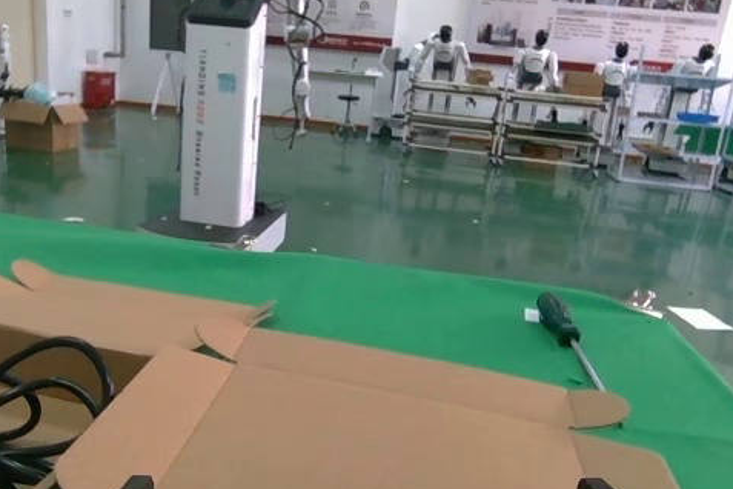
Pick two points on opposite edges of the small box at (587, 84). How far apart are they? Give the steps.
Real size ~ 39.1 cm
Opposite edges: (563, 84), (603, 84)
Apparent size = 603 - 563 = 40 px
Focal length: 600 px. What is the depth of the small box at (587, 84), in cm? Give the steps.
Depth = focal length * real size / apparent size = 600 * 39.1 / 40 = 586.5 cm
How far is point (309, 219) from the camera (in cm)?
391.1
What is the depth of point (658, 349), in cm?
63.8
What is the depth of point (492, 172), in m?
5.800
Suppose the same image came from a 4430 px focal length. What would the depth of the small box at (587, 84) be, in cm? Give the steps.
Depth = focal length * real size / apparent size = 4430 * 39.1 / 40 = 4330.3 cm
